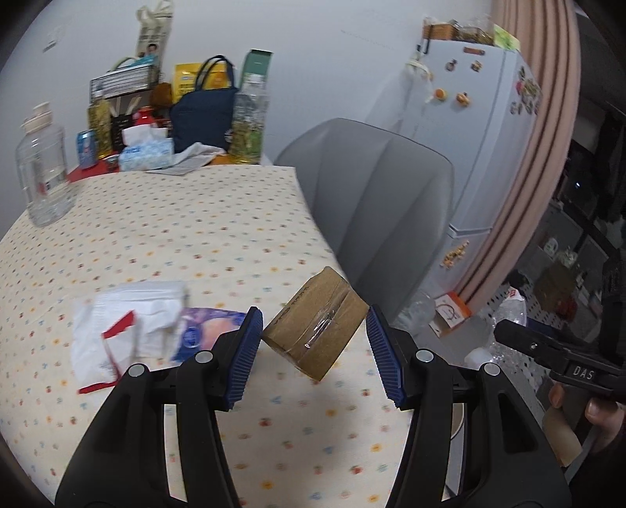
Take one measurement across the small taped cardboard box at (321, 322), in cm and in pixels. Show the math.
True size ~ 3.3 cm
Edges: (290, 299), (347, 343)
Size in the image = sqrt((347 - 290)**2 + (343 - 299)**2) = 72 px
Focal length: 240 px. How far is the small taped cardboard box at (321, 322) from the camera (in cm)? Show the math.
Distance from the camera = focal length * true size / size in the image = 240 * 3.3 / 72 = 11.0 cm
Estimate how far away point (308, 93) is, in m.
0.868
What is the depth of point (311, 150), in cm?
60.4
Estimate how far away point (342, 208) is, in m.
0.620
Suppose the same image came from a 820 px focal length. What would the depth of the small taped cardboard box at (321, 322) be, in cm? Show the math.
Distance from the camera = focal length * true size / size in the image = 820 * 3.3 / 72 = 37.6 cm
